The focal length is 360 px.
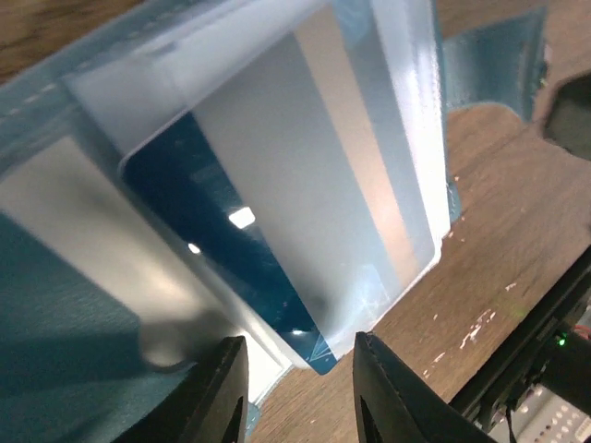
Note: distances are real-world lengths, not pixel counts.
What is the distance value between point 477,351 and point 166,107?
268 mm

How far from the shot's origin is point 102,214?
6.4cm

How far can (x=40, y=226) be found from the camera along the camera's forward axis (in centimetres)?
5.9

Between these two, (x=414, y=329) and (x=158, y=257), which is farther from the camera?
(x=414, y=329)

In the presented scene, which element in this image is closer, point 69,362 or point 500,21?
point 69,362

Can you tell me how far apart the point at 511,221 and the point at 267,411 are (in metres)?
0.157

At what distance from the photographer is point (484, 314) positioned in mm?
230

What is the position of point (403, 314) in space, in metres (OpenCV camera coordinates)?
(0.046, 0.039, 0.159)

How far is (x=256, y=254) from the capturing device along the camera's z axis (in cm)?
8.3

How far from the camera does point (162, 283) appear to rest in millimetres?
76

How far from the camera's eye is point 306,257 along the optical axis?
0.303 feet

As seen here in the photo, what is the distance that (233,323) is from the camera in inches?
3.68

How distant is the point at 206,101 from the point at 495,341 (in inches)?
11.41

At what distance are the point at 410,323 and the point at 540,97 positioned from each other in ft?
0.376

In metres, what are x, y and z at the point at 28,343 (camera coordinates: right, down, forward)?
(-0.049, 0.021, 0.064)

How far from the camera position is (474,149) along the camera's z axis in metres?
0.139

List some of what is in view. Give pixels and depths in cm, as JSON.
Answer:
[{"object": "teal card", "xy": [277, 212], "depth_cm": 8.1}]

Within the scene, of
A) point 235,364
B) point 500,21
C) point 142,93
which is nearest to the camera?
point 142,93
